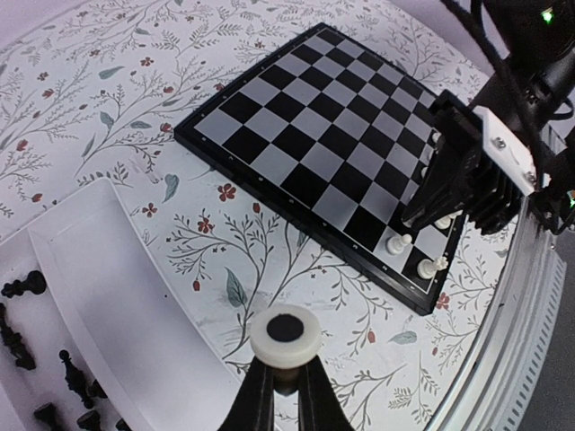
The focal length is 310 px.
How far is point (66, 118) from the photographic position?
10.14 inches

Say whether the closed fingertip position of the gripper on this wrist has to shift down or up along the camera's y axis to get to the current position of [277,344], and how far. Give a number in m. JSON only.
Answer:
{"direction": "up", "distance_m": 0.018}

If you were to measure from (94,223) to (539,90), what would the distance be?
0.359m

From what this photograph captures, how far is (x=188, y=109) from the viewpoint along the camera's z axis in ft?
0.950

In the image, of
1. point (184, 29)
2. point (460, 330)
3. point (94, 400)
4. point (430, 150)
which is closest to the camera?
point (94, 400)

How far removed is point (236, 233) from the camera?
24.9cm

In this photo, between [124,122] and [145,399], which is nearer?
[145,399]

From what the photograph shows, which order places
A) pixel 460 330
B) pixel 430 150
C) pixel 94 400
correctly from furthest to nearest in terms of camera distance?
pixel 430 150
pixel 460 330
pixel 94 400

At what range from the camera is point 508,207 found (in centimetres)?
11.7

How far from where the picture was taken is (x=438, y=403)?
0.718 ft

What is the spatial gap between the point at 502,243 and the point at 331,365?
10.15 inches

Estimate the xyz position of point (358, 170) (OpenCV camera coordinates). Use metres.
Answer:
(0.068, -0.038, 0.280)

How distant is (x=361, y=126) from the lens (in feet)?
0.998

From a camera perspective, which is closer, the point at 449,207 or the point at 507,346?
the point at 449,207

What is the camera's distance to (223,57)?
1.086 ft

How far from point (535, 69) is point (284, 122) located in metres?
0.221

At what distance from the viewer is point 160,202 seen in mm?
245

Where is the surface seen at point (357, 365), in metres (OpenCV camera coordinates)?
(0.059, 0.126, 0.223)

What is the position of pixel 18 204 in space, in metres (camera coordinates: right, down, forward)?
(-0.250, -0.006, 0.213)

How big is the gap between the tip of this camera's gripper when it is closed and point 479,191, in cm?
11.1

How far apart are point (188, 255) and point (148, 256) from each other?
3.2cm

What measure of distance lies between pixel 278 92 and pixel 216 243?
167 millimetres

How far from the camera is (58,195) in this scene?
0.742 ft

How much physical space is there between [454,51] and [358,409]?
605mm

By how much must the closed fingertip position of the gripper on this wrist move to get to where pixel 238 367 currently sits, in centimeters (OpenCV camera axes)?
(-3.5, 6.5, 11.3)

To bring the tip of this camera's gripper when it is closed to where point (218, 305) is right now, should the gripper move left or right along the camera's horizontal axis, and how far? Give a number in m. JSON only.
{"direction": "left", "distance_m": 0.051}
